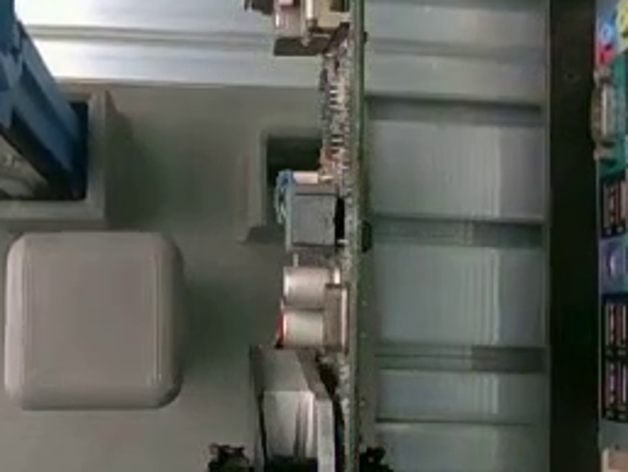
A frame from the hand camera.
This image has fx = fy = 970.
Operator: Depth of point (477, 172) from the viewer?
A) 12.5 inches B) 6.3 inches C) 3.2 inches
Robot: A
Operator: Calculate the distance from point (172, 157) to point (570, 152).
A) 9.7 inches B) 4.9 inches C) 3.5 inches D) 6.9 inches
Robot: B
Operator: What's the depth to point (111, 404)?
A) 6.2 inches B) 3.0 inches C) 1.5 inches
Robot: A
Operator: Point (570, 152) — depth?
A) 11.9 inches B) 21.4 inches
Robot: A
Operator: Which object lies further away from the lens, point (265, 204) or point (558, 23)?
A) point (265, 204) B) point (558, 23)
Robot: B
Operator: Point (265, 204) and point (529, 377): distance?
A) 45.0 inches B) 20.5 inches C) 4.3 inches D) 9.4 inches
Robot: C
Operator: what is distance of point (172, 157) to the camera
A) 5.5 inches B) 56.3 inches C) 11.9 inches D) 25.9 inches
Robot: C
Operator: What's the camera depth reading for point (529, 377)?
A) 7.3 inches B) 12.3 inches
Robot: B
